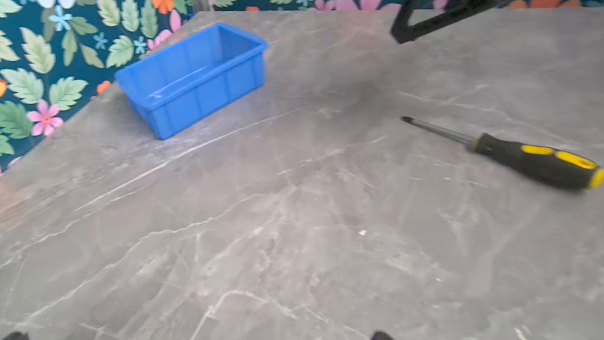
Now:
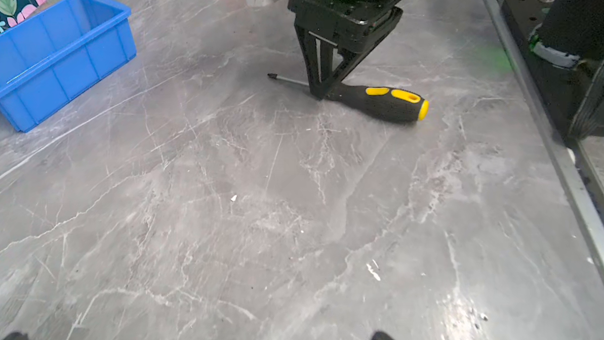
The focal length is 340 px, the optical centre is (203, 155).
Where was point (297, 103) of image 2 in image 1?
[435, 150]
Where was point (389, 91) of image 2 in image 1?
[553, 152]
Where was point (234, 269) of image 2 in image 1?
[361, 300]
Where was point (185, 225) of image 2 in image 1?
[311, 248]
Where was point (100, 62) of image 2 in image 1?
[233, 87]
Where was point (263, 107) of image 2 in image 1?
[395, 149]
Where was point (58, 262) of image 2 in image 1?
[192, 257]
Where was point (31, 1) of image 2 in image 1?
[167, 27]
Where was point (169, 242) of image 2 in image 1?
[295, 260]
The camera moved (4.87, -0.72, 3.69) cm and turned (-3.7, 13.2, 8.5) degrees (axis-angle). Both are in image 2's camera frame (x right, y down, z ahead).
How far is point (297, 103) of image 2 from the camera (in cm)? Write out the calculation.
Same point in image 1: (435, 150)
Lens distortion: small
With the camera's turn undone = (435, 150) rotated by (3.7, -13.2, -8.5) degrees = (331, 105)
Disparity in x = 331 - 297 = 34 px
Pixels from centre = 331 - 203 = 128 px
Depth = (focal length * move right - pixels from centre * move ahead) / disparity = (340 * 4.87 - 128 * 3.69) / 34 = (1655.8 - 472.32) / 34 = 1183.48 / 34 = 34.8 cm
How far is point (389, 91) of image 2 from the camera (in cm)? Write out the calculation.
Same point in image 1: (553, 152)
Lens distortion: small
With the camera's turn undone = (553, 152) rotated by (3.7, -13.2, -8.5) degrees = (418, 94)
Disparity in x = 418 - 389 = 29 px
Pixels from centre = 418 - 203 = 215 px
Depth = (focal length * move right - pixels from centre * move ahead) / disparity = (340 * 4.87 - 215 * 3.69) / 29 = (1655.8 - 793.35) / 29 = 862.45 / 29 = 29.7 cm
